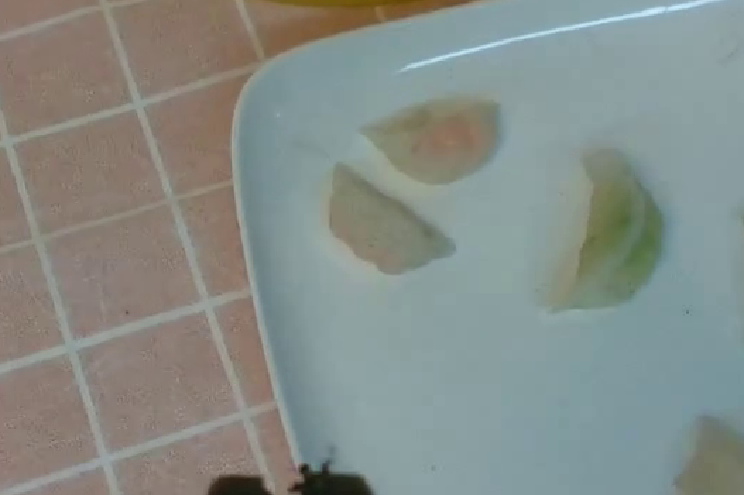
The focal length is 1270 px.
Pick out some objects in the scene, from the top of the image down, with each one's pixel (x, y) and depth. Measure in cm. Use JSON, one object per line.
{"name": "dumpling", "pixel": [436, 141], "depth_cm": 44.3}
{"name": "dumpling", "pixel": [377, 227], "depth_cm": 43.0}
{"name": "dumpling", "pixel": [619, 253], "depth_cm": 42.3}

